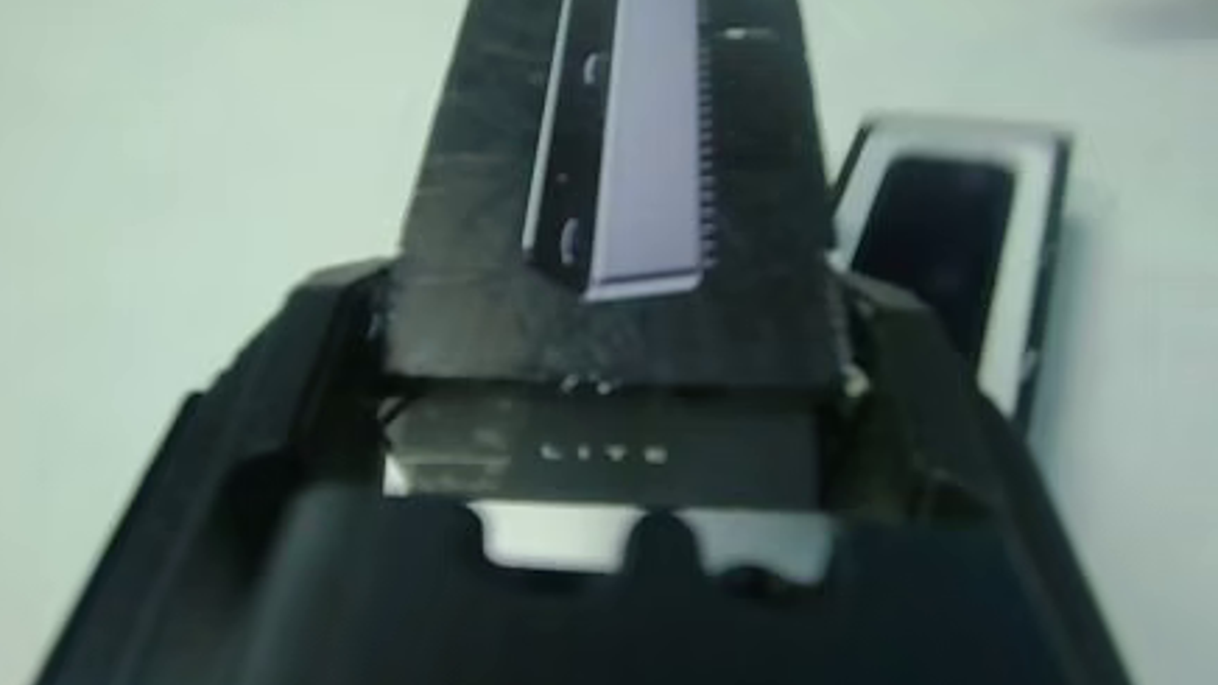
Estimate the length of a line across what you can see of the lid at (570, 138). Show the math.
Real size ≈ 5.3 cm
Opposite edges: (431, 135), (817, 146)
Size in pixels = √((817 - 431)² + (146 - 135)²) = 386 px
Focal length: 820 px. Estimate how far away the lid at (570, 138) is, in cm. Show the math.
Depth = focal length × real size / size in pixels = 820 × 5.3 / 386 = 11.3 cm
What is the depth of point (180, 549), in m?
0.07
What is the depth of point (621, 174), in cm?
10.9
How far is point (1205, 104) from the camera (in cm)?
23.9
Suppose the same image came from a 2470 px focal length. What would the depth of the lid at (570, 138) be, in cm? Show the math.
Depth = focal length × real size / size in pixels = 2470 × 5.3 / 386 = 33.9 cm
